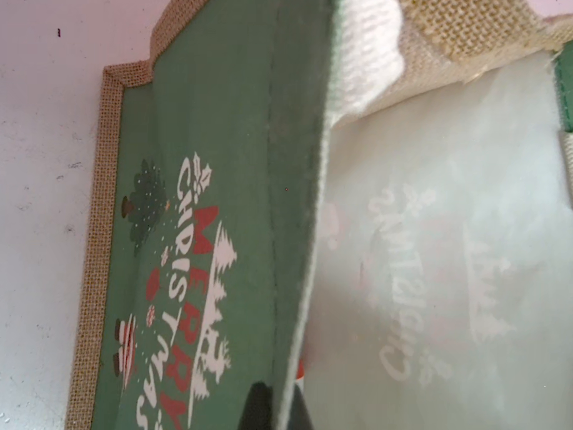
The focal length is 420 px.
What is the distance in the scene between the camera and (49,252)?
0.837 ft

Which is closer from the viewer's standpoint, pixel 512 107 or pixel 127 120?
pixel 512 107

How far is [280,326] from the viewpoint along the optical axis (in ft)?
0.294

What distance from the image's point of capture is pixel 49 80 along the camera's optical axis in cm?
25.6

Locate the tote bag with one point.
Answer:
(225, 115)

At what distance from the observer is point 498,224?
9.32 inches

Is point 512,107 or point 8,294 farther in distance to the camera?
point 8,294

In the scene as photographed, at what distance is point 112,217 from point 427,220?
19.7 cm

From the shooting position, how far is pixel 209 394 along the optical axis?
116 millimetres

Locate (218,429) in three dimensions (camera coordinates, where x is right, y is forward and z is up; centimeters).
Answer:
(-1.8, 11.1, -5.0)

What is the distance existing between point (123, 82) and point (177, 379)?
0.669 ft

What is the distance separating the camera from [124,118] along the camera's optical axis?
0.887ft

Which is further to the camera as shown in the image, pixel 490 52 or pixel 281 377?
pixel 490 52

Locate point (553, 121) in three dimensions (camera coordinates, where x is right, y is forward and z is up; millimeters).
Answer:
(130, 208, 44)

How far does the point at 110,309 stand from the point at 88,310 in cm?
1.4

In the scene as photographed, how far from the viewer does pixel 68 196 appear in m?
0.261

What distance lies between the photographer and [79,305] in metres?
0.263

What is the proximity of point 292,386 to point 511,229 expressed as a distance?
0.628ft
